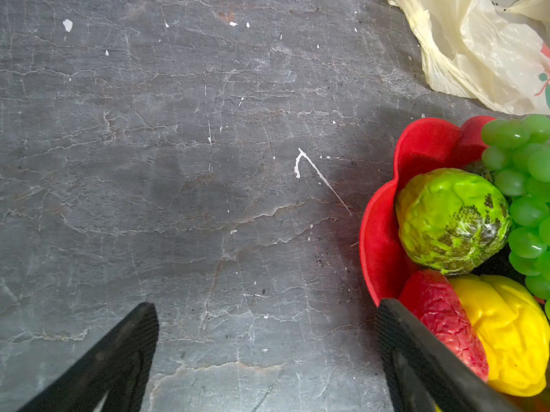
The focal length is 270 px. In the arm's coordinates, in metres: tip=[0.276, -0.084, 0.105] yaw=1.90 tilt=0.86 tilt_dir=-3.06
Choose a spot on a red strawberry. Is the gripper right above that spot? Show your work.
Red strawberry: at (427, 298)
Going straight down, the gripper lands at: (227, 301)
Error right in the picture ≈ 0.116 m
Error up in the picture ≈ 0.002 m
Picture right, in the arm's axes = (cos(yaw), sin(yaw)) = (cos(1.90), sin(1.90)) = (-0.323, 0.946)
Picture up, in the arm's axes = (-sin(yaw), cos(yaw)) = (-0.946, -0.323)
Move = error right * picture right + error up * picture up = 0.116 * (-0.323, 0.946) + 0.002 * (-0.946, -0.323) = (-0.039, 0.109) m
Goal = tip + move = (0.276, -0.084) + (-0.039, 0.109) = (0.237, 0.025) m
Distance to move = sqrt((-0.039)^2 + 0.109^2) = 0.116 m
Lined up (within 0.02 m)? 0.116 >= 0.02, so no
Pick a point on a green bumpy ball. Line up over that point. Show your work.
Green bumpy ball: at (451, 208)
Going straight down, the gripper lands at: (227, 301)
Error right in the picture ≈ 0.134 m
Error up in the picture ≈ 0.053 m
Picture right, in the arm's axes = (cos(yaw), sin(yaw)) = (cos(1.90), sin(1.90)) = (-0.323, 0.946)
Picture up, in the arm's axes = (-sin(yaw), cos(yaw)) = (-0.946, -0.323)
Move = error right * picture right + error up * picture up = 0.134 * (-0.323, 0.946) + 0.053 * (-0.946, -0.323) = (-0.093, 0.110) m
Goal = tip + move = (0.276, -0.084) + (-0.093, 0.110) = (0.183, 0.026) m
Distance to move = sqrt((-0.093)^2 + 0.110^2) = 0.144 m
Lined up to begin with (within 0.02 m)? 0.144 >= 0.02, so no
